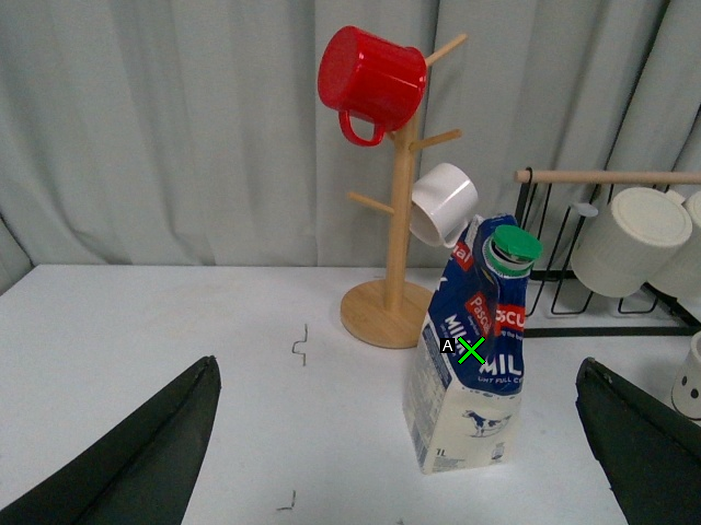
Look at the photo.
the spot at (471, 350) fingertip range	22.2 cm.
